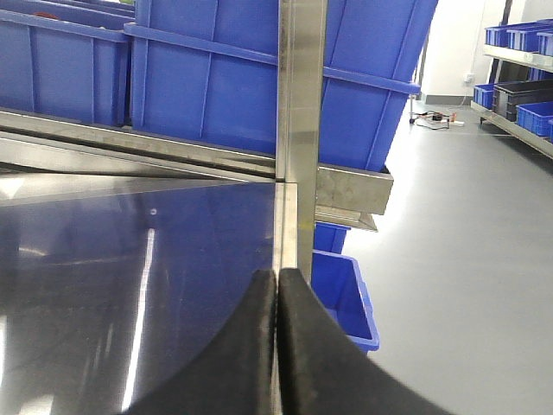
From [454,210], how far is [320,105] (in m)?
2.104

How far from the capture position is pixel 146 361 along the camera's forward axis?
1.012 feet

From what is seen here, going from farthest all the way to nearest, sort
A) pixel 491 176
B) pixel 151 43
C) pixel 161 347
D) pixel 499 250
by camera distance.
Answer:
pixel 491 176 > pixel 499 250 > pixel 151 43 > pixel 161 347

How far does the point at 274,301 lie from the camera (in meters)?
0.099

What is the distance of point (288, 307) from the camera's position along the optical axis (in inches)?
3.72

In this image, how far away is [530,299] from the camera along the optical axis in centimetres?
170.0

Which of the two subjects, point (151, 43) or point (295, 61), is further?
point (151, 43)

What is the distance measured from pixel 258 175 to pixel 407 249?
60.36 inches

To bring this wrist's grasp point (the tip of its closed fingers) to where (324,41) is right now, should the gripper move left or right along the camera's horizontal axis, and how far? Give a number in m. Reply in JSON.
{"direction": "right", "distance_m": 0.064}

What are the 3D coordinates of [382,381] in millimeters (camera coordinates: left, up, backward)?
(-17, -30, -68)

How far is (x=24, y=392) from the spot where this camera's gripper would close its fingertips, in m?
0.248

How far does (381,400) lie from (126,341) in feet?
1.005

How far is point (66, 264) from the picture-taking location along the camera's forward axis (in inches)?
16.63

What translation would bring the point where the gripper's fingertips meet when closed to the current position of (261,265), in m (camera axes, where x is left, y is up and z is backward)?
(0.016, -0.045, -0.316)

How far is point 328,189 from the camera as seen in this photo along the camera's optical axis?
725 millimetres

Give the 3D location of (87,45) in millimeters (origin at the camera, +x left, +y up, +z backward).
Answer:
(298, 232, -681)

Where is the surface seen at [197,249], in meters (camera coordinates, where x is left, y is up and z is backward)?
(0.086, -0.061, -0.461)

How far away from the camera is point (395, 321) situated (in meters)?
1.566

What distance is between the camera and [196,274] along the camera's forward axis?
415mm

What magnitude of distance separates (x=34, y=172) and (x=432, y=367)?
124.4 centimetres

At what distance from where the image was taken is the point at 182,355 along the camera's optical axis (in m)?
0.315

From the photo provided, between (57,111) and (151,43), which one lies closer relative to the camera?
(151,43)

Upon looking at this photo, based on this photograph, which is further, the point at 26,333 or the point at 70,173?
the point at 70,173

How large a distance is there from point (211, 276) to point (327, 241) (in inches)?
38.67

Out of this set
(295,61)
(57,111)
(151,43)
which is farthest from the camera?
(57,111)

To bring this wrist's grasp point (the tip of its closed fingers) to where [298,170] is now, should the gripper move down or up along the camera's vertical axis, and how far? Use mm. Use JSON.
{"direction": "up", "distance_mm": 64}

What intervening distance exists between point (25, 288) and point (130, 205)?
196 mm
